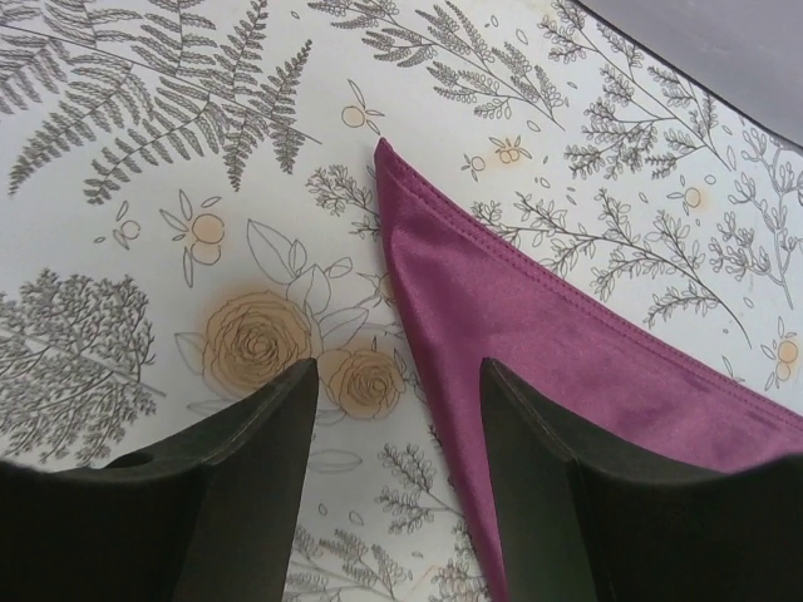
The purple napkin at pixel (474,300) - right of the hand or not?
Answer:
yes
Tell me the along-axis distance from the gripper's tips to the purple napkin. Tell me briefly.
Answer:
4.4 centimeters ahead.
